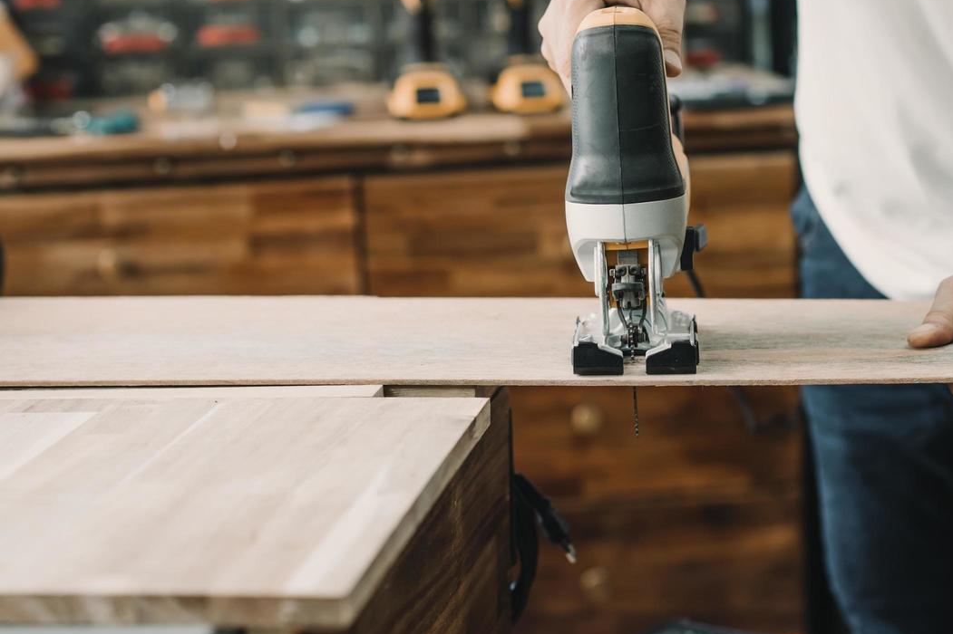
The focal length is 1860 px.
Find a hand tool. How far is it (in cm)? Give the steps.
Location: (627, 197)
Edge pixels: (613, 6), (648, 370)
Apparent span = √((648 − 613)² + (370 − 6)²) = 366 px
Real span ≈ 20.2 cm
Depth = focal length × real span ÷ apparent span = 1860 × 20.2 ÷ 366 = 102.7 cm
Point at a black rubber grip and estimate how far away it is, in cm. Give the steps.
Location: (620, 120)
Edge pixels: (615, 24), (626, 203)
Apparent span = √((626 − 615)² + (203 − 24)²) = 179 px
Real span ≈ 9.8 cm
Depth = focal length × real span ÷ apparent span = 1860 × 9.8 ÷ 179 = 101.8 cm
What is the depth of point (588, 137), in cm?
102.7
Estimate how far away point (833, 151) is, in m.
1.343
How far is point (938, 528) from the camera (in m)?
1.377
